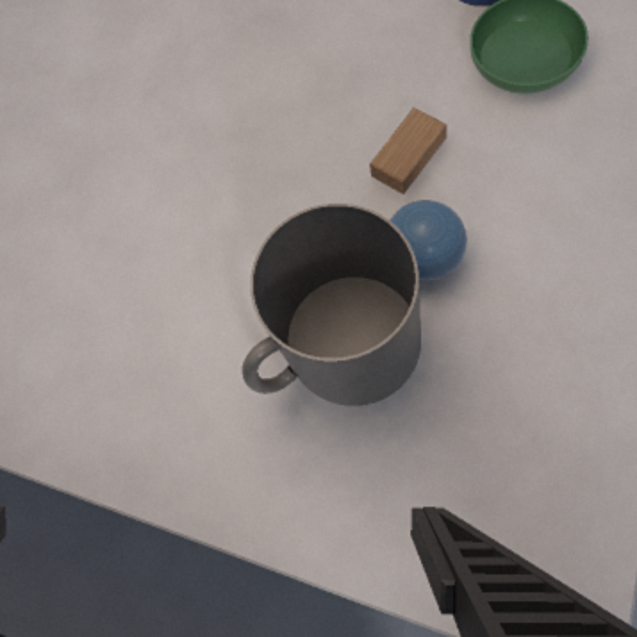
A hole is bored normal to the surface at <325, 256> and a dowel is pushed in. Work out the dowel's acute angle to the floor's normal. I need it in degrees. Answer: 90
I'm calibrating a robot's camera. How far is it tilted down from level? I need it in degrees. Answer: 71
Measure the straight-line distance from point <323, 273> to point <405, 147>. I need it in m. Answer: 0.116
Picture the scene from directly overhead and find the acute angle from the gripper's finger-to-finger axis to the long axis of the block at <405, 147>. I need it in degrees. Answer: 52
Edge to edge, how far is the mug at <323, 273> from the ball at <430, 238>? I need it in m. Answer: 0.006
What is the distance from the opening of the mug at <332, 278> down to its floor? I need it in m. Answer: 0.120
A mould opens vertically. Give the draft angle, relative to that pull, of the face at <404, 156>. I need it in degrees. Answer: 90
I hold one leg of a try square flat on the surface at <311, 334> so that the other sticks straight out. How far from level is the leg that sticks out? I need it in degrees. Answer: 90
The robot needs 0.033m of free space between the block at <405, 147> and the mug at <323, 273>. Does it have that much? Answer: yes
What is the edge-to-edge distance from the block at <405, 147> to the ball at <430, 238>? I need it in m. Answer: 0.024
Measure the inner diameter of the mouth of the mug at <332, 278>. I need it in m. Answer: 0.093
